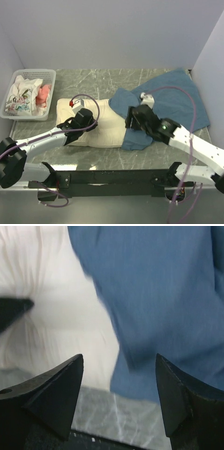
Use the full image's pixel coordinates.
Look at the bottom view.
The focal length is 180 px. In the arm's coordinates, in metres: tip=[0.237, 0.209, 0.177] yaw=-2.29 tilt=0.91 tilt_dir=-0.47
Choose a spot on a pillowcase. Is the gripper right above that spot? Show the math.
Pillowcase: pixel (168, 296)
Spot straight below the gripper: (138, 352)
Offset right in the image ~ 0.035 m
Offset up in the image ~ 0.060 m
Image right, in the arm's axes = (cos(yaw), sin(yaw)) = (cos(-2.29), sin(-2.29)) = (-0.659, -0.752)
Image up, in the arm's axes = (-sin(yaw), cos(yaw)) = (0.752, -0.659)
Move = offset right * image right + offset up * image up = 0.035 * (-0.659, -0.752) + 0.060 * (0.752, -0.659) = (0.022, -0.066) m
Goal = tip + move = (0.237, 0.209) + (0.022, -0.066) = (0.259, 0.143) m
Distance to move = sqrt(0.022**2 + (-0.066)**2) = 0.070 m
Lined up (within 0.02 m)? 0.070 >= 0.02, so no
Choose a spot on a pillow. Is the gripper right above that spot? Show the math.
Pillow: pixel (42, 272)
Spot straight below the gripper: (138, 352)
Offset right in the image ~ -0.150 m
Offset up in the image ~ 0.113 m
Image right, in the arm's axes = (cos(yaw), sin(yaw)) = (cos(-2.29), sin(-2.29)) = (-0.659, -0.752)
Image up, in the arm's axes = (-sin(yaw), cos(yaw)) = (0.752, -0.659)
Move = offset right * image right + offset up * image up = -0.150 * (-0.659, -0.752) + 0.113 * (0.752, -0.659) = (0.184, 0.038) m
Goal = tip + move = (0.237, 0.209) + (0.184, 0.038) = (0.421, 0.247) m
Distance to move = sqrt(0.184**2 + 0.038**2) = 0.188 m
Lined up (within 0.02 m)? 0.188 >= 0.02, so no
